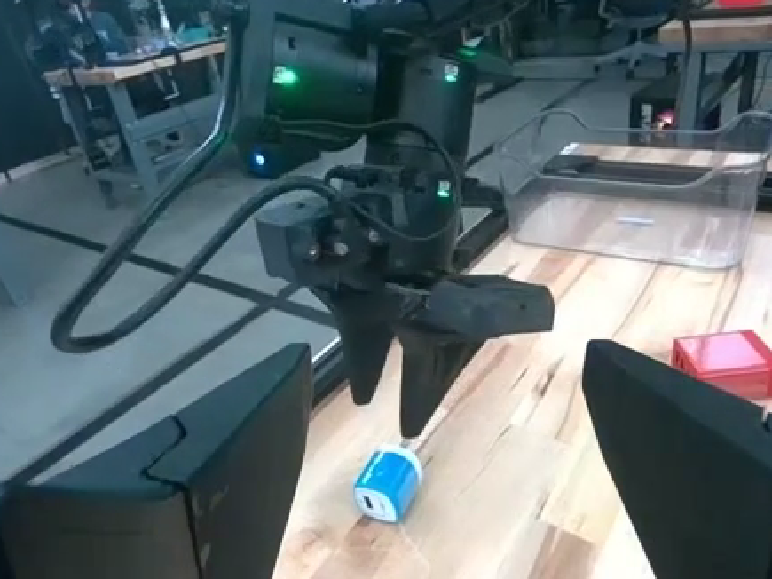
end effector lateral offset to the red block at (728,359) - Right: 21.2 cm.
the red block at (728,359) depth from viewpoint - 39.2 cm.
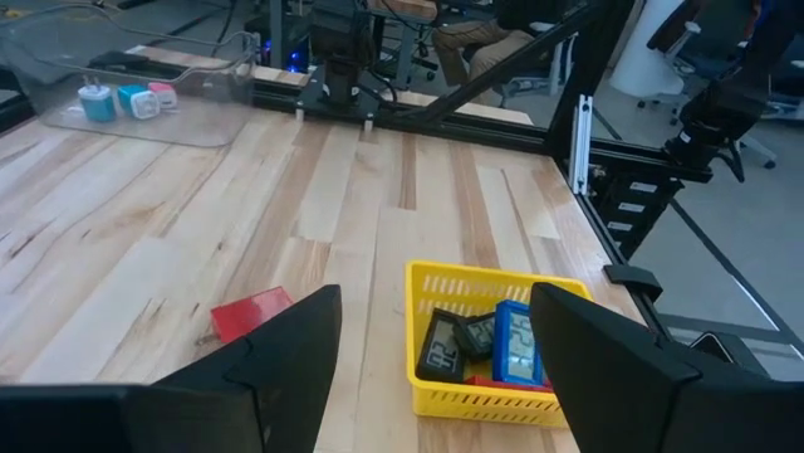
end effector lateral offset to the red block at (239,316) - Left: 13.2 cm.
the red block at (239,316) depth from viewpoint - 29.8 cm.
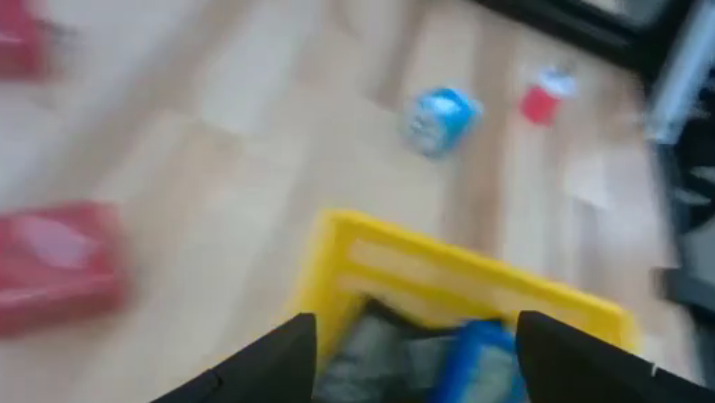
end effector lateral offset to the red block at (36,276) - Left: 14.9 cm.
the red block at (36,276) depth from viewpoint - 17.7 cm.
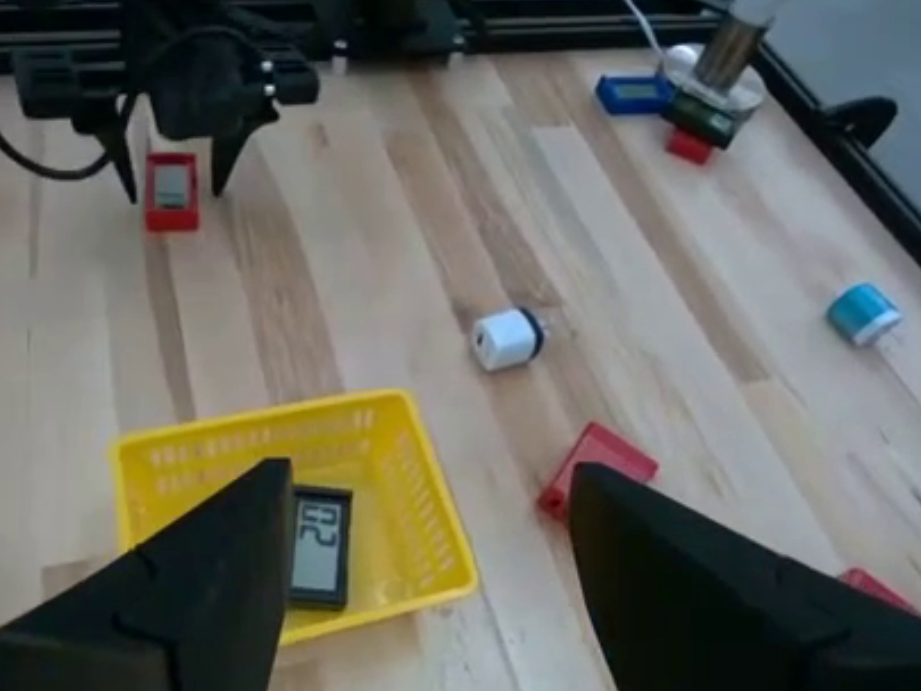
end effector lateral offset to the small black rectangle at (321,521) - Left: 3.4 cm.
the small black rectangle at (321,521) depth from viewpoint - 37.6 cm.
